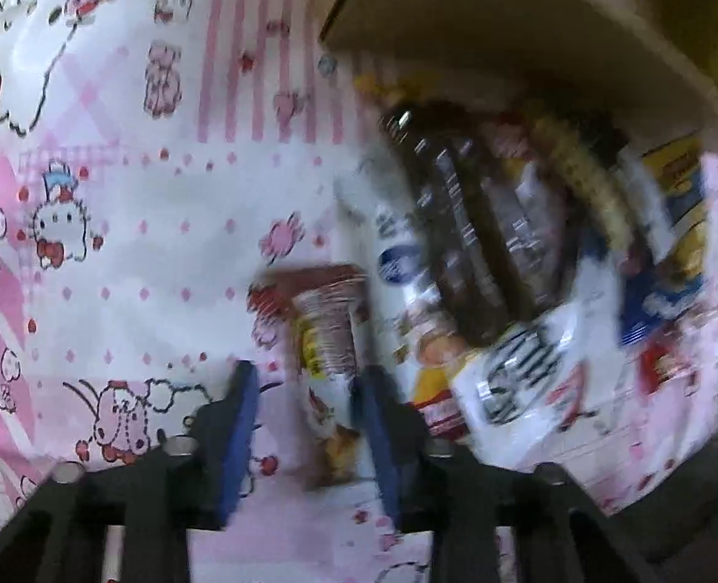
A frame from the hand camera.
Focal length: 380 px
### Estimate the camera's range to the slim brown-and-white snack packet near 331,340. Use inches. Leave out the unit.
4.6

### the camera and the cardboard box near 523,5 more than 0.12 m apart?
No.

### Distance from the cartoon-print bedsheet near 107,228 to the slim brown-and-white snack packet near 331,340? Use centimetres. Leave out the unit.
8.6

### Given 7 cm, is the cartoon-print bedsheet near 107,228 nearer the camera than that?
No.

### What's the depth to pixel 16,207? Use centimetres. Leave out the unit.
9.4

